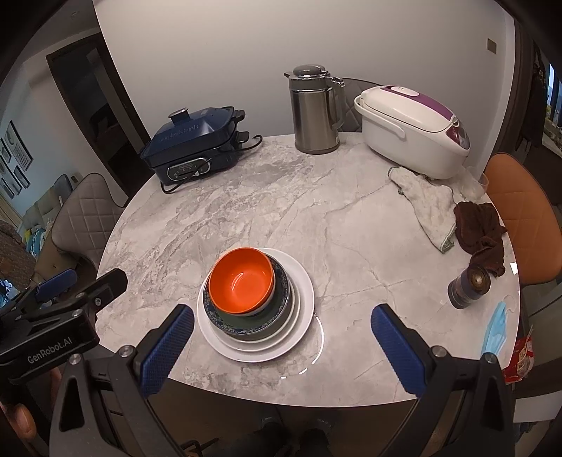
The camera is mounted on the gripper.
| front-most of the white rice cooker, pixel 309,398 | pixel 309,398 |
| camera depth of the orange bowl (cm) | 36.8 |
| white cloth in frame | Yes |
| dark blue-patterned bowl (x, y) | 245,323 |
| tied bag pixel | Tied bag not found |
